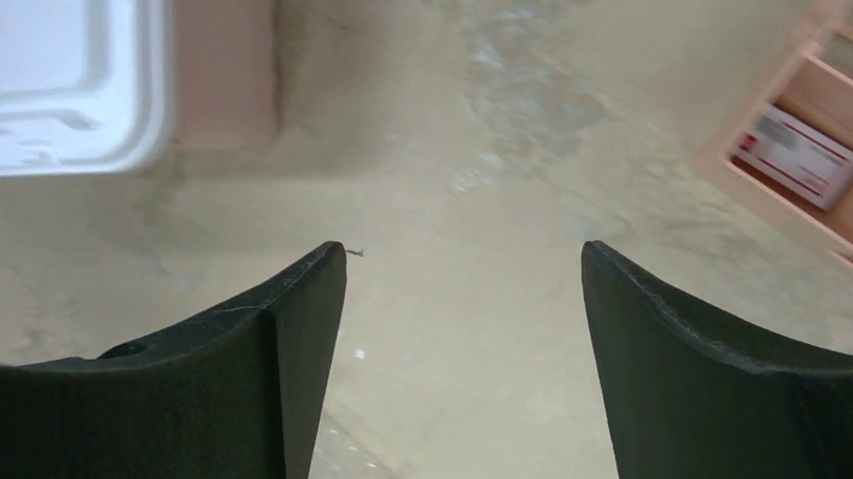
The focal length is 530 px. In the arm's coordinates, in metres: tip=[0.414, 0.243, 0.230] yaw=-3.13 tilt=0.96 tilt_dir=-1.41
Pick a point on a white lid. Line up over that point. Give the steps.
White lid: pixel (58, 15)
Going straight down, the gripper lands at: (530, 234)
Gap right in the picture: about -0.213 m
Gap up in the picture: about 0.108 m
Picture right, in the arm's axes = (cos(yaw), sin(yaw)) = (cos(-3.13), sin(-3.13)) = (-1.000, -0.012)
Picture up, in the arm's axes = (-sin(yaw), cos(yaw)) = (0.012, -1.000)
Move = gap right * picture right + gap up * picture up = -0.213 * (-1.000, -0.012) + 0.108 * (0.012, -1.000) = (0.214, -0.105) m
New position = tip + move = (0.414, 0.243) + (0.214, -0.105) = (0.628, 0.138) m
Length of the move = sqrt(0.214^2 + (-0.105)^2) = 0.238 m
Lined up to begin with (within 0.02 m)? 0.238 >= 0.02, so no
